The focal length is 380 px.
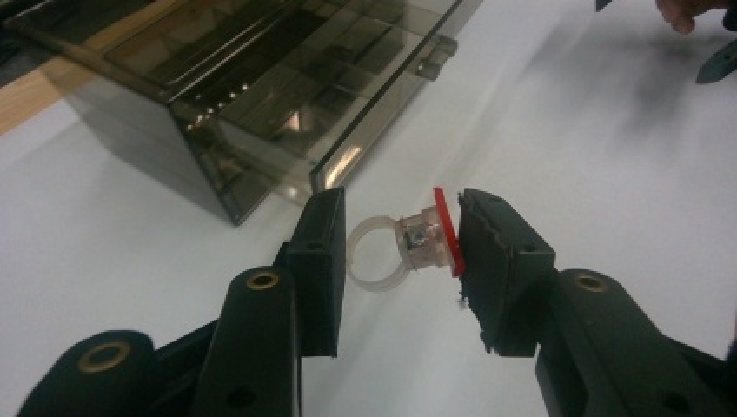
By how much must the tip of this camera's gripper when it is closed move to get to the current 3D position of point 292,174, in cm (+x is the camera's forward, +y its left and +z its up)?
(5.2, 4.3, 2.1)

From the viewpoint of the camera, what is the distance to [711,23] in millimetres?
376

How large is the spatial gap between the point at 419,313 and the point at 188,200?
0.566 feet

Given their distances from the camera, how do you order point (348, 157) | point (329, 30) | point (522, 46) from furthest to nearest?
point (522, 46) → point (329, 30) → point (348, 157)

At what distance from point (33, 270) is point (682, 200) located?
426 millimetres

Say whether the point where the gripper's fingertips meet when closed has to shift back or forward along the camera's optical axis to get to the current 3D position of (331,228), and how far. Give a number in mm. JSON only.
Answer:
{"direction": "back", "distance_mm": 29}

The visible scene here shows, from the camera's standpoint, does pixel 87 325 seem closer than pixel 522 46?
Yes

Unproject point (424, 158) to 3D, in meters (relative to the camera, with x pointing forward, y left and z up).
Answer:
(0.278, -0.043, 0.036)

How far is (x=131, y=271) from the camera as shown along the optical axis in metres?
0.23

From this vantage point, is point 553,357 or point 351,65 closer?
point 553,357

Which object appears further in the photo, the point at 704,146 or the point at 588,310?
the point at 704,146

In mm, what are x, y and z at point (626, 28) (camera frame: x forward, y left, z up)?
(373, -260, 179)

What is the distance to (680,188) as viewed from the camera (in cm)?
26.3

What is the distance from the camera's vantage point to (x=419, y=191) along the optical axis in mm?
262

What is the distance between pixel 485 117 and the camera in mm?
303

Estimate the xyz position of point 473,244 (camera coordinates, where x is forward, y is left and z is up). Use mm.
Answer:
(90, -26, -9)

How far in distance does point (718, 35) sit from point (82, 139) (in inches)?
22.83

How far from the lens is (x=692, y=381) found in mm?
49

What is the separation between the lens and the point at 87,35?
0.738 feet

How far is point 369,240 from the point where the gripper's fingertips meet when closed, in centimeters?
12.9

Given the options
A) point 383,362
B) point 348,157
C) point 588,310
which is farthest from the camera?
point 383,362

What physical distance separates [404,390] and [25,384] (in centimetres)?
19.7

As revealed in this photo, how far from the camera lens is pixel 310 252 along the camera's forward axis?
0.07 m

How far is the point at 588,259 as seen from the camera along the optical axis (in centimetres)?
23.3

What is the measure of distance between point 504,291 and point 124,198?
0.27 metres

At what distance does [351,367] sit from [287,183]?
0.339 ft

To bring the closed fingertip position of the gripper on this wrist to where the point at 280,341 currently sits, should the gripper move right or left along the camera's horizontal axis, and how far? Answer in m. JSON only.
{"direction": "left", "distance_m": 0.024}
